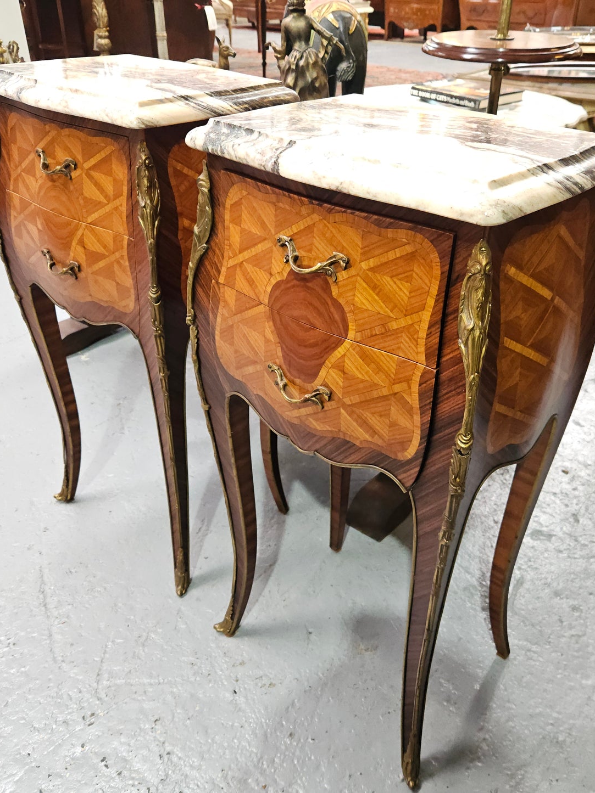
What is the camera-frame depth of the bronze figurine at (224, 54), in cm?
155.6
